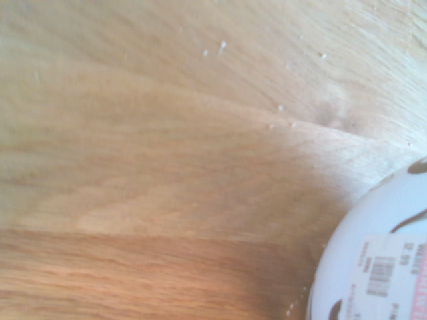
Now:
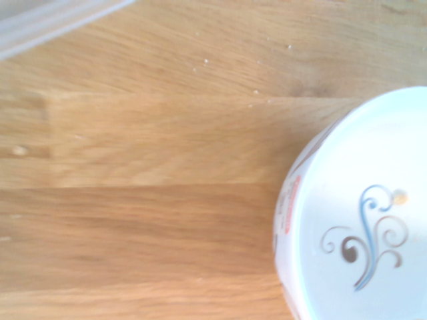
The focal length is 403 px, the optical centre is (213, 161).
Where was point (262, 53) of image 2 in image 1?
[292, 55]
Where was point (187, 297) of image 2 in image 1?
out of view
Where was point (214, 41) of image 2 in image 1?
[237, 18]
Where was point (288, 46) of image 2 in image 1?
[322, 55]
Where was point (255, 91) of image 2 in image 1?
[280, 107]
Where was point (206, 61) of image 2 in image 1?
[223, 44]
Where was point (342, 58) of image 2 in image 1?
[373, 87]
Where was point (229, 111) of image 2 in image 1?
[243, 128]
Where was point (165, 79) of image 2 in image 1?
[161, 57]
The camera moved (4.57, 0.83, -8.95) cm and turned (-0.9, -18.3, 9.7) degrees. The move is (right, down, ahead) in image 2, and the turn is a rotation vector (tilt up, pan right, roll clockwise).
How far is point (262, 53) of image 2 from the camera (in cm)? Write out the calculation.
Match in image 1: (292, 55)
Lens distortion: small
Corrected for the turn = (292, 55) rotated by (0.9, 18.3, -9.7) degrees = (417, 10)
Shift in x = 417 − 262 = 155 px
Pixels from centre = 417 − 213 = 204 px
Depth = (focal length × move right − pixels from centre × move ahead) / shift = (403 × 4.57 − 204 × (-8.95)) / 155 = (1841.71 − (-1825.8)) / 155 = 3667.51 / 155 = 23.7 cm
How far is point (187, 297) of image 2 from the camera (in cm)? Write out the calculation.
Match in image 1: out of view, so can't triangulate
Depth ≈ 21.0 cm
